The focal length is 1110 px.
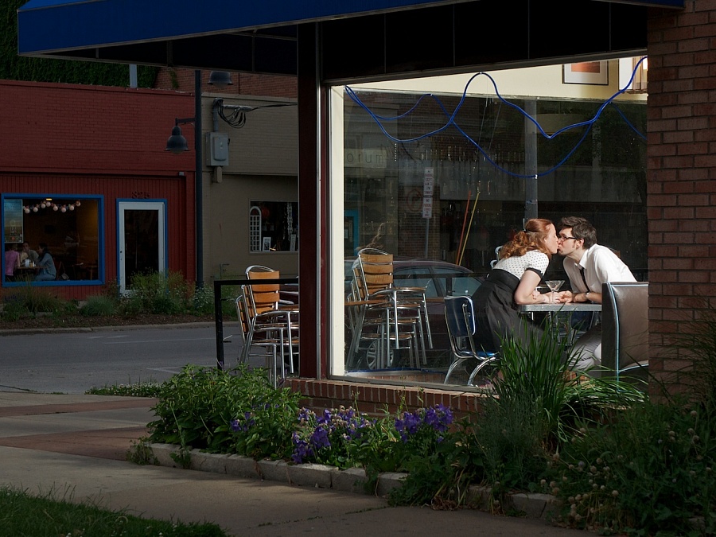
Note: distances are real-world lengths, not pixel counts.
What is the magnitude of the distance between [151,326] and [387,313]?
48.4ft

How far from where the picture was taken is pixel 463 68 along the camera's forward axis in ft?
27.3

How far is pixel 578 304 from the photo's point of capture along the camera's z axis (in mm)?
8414

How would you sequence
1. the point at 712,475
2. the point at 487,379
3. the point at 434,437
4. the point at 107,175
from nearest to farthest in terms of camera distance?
the point at 712,475, the point at 434,437, the point at 487,379, the point at 107,175

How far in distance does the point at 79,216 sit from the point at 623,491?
23887mm

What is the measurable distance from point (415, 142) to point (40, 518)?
4375mm

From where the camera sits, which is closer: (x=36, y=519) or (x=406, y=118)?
(x=36, y=519)

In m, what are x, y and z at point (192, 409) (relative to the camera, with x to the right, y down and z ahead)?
(-1.17, 1.00, 7.87)

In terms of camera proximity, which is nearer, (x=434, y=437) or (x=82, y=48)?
(x=434, y=437)

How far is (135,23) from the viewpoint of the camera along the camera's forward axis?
8.53 meters

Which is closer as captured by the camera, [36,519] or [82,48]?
[36,519]

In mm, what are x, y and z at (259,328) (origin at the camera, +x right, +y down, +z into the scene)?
(-940, 571, 10632)

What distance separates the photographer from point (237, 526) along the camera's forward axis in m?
5.91

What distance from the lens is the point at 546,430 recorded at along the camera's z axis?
6.32 m

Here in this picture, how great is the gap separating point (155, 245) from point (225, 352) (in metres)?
11.8

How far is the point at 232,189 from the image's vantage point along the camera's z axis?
99.6ft

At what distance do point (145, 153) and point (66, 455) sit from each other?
67.9 feet

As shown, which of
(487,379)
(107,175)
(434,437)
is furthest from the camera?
(107,175)

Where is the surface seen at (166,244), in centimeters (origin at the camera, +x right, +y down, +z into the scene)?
(-498, -62, 2897)

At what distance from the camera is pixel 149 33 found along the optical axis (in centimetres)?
840

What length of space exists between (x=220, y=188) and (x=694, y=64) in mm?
24127

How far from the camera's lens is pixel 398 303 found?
29.5ft

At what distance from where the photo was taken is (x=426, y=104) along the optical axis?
8798 mm
